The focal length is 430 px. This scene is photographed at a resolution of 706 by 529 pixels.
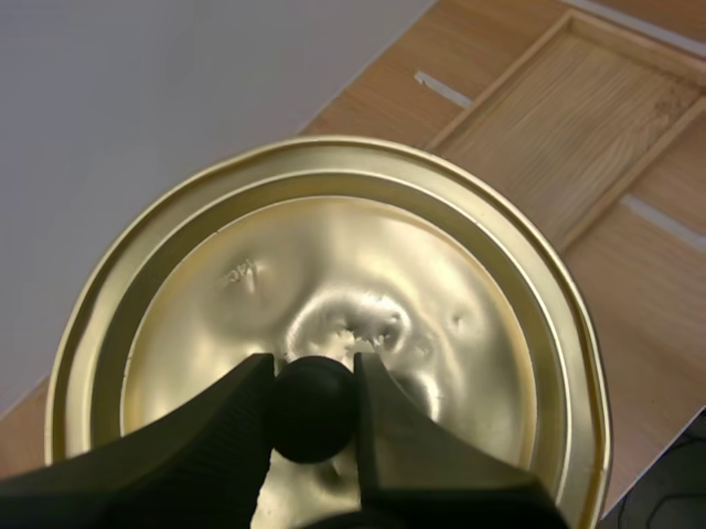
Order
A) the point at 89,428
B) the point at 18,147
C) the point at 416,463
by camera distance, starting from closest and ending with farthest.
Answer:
the point at 416,463, the point at 89,428, the point at 18,147

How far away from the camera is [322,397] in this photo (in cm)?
11.4

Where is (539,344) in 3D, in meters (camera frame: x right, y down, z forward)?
(0.056, 0.025, 0.133)

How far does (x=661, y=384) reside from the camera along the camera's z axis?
0.33 m

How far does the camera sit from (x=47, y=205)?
34.2cm

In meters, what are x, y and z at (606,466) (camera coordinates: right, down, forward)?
(0.069, 0.057, 0.120)

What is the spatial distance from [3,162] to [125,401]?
0.870 ft

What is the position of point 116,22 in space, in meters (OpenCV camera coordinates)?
(-0.170, -0.168, 0.295)

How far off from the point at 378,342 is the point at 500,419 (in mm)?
46

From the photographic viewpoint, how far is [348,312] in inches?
5.80

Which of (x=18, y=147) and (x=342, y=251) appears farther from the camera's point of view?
(x=18, y=147)

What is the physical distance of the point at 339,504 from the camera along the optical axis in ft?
0.43

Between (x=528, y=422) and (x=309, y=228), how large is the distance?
9.6 cm

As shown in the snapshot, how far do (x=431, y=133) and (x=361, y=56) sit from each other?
0.11 meters

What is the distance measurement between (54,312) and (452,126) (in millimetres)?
450

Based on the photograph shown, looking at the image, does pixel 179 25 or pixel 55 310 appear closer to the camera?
pixel 179 25

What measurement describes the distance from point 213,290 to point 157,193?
11.60 inches

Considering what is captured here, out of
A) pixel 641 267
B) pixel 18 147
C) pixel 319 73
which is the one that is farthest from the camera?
pixel 319 73

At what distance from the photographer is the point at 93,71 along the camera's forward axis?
304mm

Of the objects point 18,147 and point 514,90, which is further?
point 514,90

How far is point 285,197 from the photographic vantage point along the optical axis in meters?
0.15

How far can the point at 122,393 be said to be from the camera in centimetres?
14.5

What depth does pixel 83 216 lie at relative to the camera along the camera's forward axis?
1.205 ft
